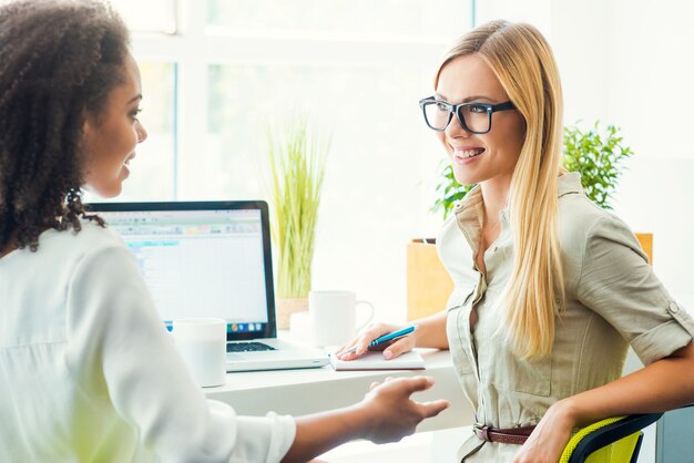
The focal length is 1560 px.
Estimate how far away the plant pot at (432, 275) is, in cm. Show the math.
Edge pixels: (421, 239), (422, 318)
True size ≈ 15.5 cm
Size in the image = sqrt((422 - 421)^2 + (318 - 239)^2) = 79 px
Distance from the camera = focal length * true size / size in the image = 1560 * 15.5 / 79 = 306.1 cm
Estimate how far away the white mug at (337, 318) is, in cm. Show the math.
Edge pixels: (309, 317), (373, 317)
True size ≈ 11.6 cm
Size in the image = 373 - 309 = 64 px
Distance from the camera = focal length * true size / size in the image = 1560 * 11.6 / 64 = 282.8 cm
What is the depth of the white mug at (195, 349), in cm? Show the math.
Edge pixels: (202, 318), (202, 388)
True size ≈ 11.4 cm
Size in the image = 388 - 318 = 70 px
Distance from the camera = focal length * true size / size in the image = 1560 * 11.4 / 70 = 254.1 cm
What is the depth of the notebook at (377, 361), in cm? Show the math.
Edge pixels: (330, 362), (424, 360)
True size ≈ 16.1 cm
Size in the image = sqrt((424 - 330)^2 + (362 - 360)^2) = 94 px
Distance from the camera = focal length * true size / size in the image = 1560 * 16.1 / 94 = 267.2 cm
